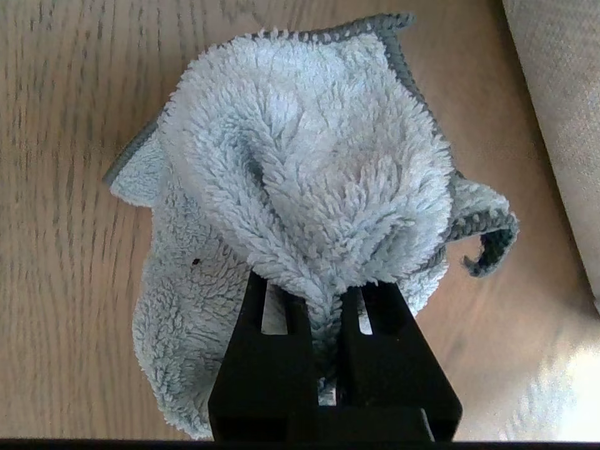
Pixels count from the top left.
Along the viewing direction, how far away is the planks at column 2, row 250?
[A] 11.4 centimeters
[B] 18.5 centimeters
B
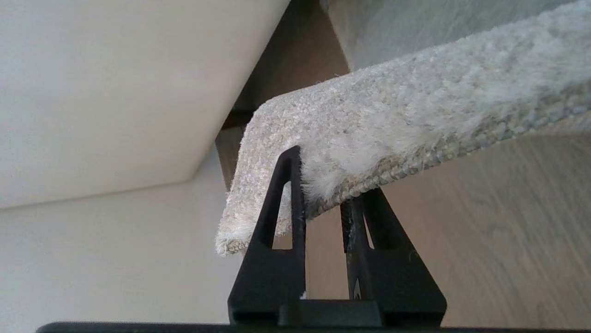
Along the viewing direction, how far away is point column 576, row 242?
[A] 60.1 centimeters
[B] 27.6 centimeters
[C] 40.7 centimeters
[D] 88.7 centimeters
B
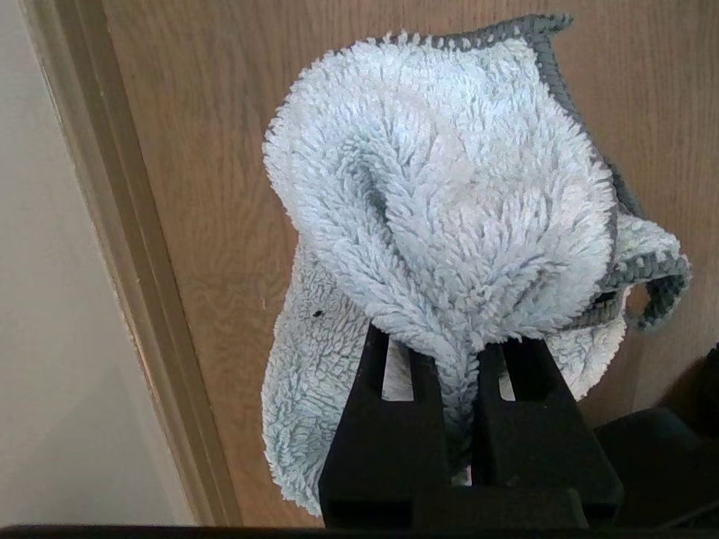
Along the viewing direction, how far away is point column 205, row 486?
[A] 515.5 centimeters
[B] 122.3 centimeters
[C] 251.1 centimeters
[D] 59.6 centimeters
D
